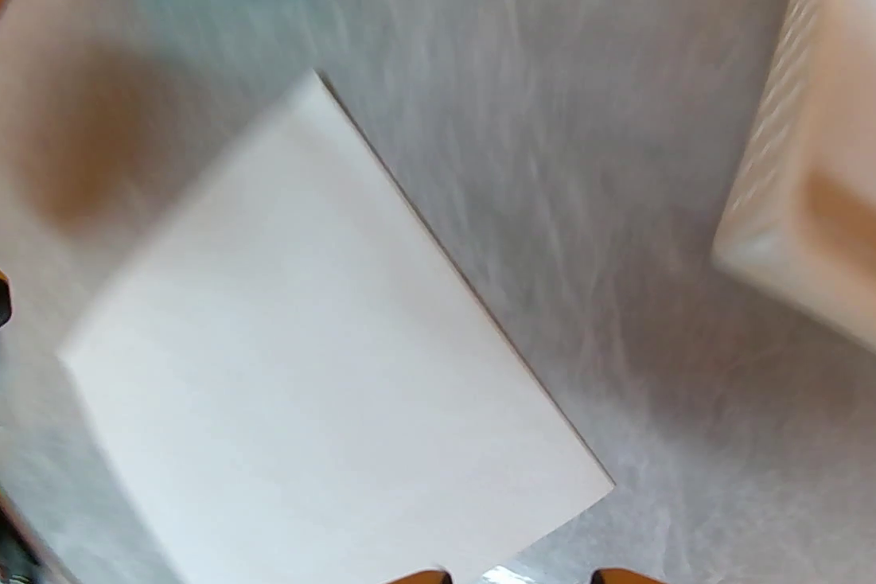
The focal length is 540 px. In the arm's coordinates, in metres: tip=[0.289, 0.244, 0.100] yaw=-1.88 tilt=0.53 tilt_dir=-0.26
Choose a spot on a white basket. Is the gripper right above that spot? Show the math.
White basket: pixel (838, 177)
Where the gripper would land: (525, 459)
Error right in the picture ≈ 0.129 m
Error up in the picture ≈ 0.106 m
Picture right, in the arm's axes = (cos(yaw), sin(yaw)) = (cos(-1.88), sin(-1.88)) = (-0.304, -0.953)
Picture up, in the arm's axes = (-sin(yaw), cos(yaw)) = (0.953, -0.304)
Move = error right * picture right + error up * picture up = 0.129 * (-0.304, -0.953) + 0.106 * (0.953, -0.304) = (0.062, -0.155) m
Goal = tip + move = (0.289, 0.244) + (0.062, -0.155) = (0.351, 0.089) m
Length of the move = sqrt(0.062^2 + (-0.155)^2) = 0.167 m
Lined up (within 0.02 m)? 0.167 >= 0.02, so no
